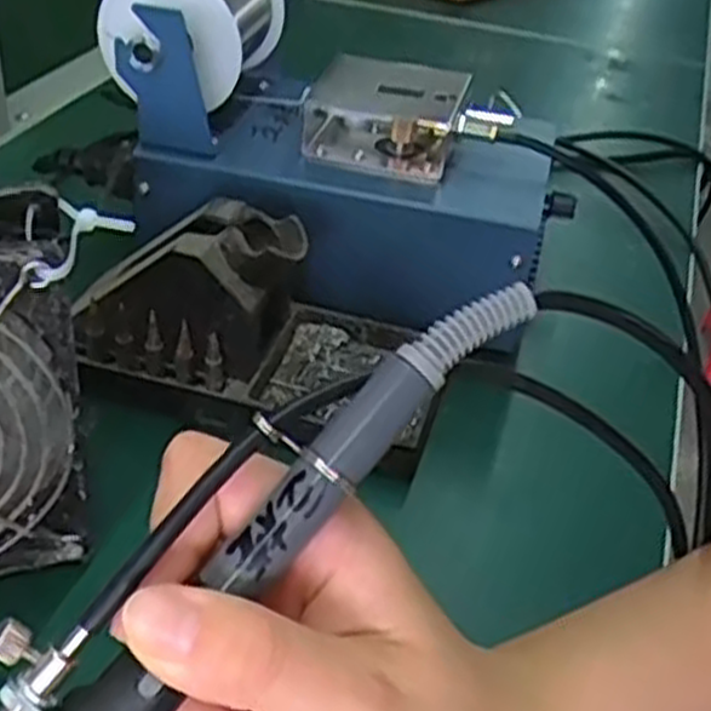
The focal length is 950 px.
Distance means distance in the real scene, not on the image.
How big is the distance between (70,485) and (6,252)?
0.086 m

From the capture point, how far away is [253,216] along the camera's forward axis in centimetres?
37.5

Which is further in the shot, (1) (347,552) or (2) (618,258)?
(2) (618,258)

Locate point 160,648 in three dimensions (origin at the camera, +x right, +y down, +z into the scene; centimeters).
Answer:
(-3.9, 5.9, 19.2)

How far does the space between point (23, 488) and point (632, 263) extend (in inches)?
14.40

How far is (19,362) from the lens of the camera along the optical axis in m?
0.261

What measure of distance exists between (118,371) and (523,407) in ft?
0.601

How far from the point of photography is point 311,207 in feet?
1.345

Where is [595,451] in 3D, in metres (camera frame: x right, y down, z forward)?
(0.109, 0.043, 0.439)

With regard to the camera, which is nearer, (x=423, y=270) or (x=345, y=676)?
(x=345, y=676)

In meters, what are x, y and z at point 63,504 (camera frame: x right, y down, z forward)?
(-0.094, 0.048, 0.306)

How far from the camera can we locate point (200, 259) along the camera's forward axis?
35.0cm

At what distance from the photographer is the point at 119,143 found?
43.2 cm

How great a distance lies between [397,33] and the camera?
857 mm

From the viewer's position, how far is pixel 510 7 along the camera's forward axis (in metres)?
0.949

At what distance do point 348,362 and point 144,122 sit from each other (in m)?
0.136

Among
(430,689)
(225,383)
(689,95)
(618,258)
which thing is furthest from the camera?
(689,95)

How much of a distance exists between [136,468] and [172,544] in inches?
7.29

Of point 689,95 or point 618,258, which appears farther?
point 689,95

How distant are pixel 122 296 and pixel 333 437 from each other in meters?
0.163

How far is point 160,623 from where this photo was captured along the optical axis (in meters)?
0.192

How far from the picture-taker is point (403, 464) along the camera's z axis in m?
0.362

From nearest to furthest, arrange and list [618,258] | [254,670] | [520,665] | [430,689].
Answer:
[254,670] < [430,689] < [520,665] < [618,258]
